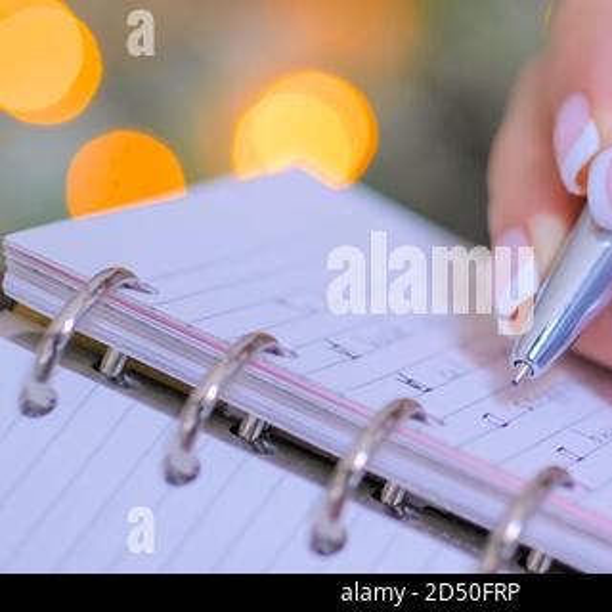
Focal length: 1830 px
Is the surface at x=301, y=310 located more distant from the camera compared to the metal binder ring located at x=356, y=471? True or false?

True.

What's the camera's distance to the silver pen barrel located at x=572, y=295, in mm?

~208 mm.

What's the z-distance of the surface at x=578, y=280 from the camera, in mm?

~209 mm.

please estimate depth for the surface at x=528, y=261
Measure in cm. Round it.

~23 cm.

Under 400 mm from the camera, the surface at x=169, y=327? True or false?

True.

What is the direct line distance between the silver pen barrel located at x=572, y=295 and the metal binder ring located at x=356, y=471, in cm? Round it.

~4 cm.

